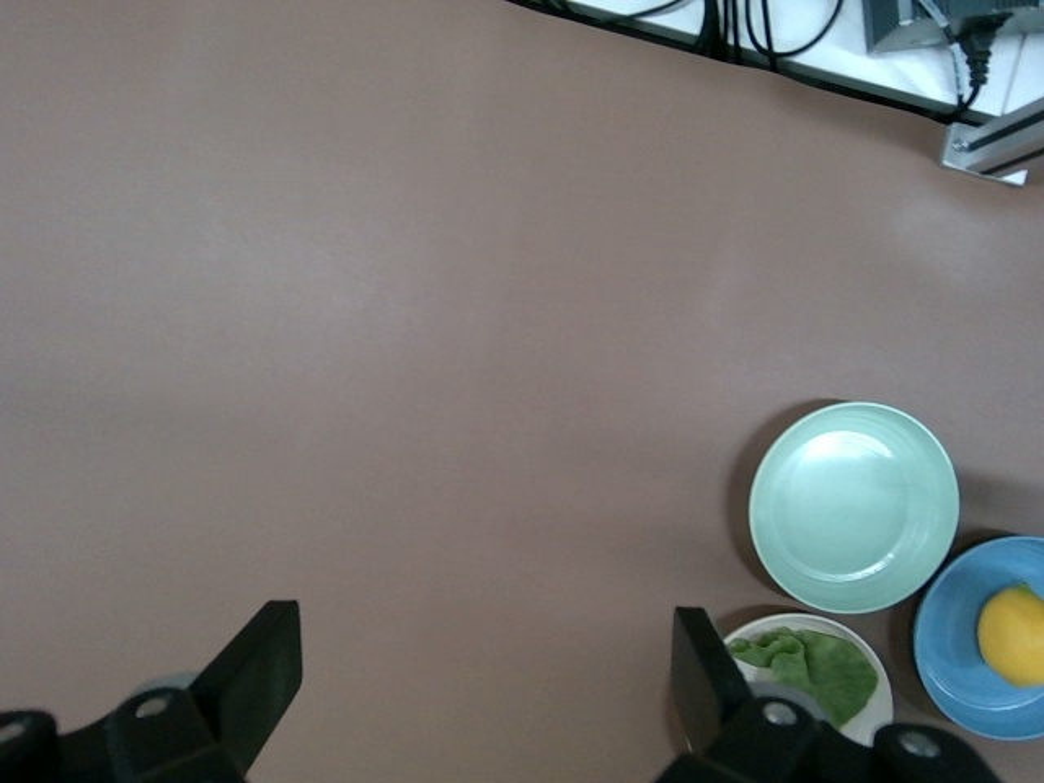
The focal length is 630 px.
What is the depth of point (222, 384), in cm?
57.1
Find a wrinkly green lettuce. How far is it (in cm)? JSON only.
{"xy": [813, 661], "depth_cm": 59.2}
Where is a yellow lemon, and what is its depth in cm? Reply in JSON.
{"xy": [1013, 615], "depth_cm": 56.7}
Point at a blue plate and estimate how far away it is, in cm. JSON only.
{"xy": [969, 692], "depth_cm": 60.8}
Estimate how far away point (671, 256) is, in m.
0.584
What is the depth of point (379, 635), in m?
0.589
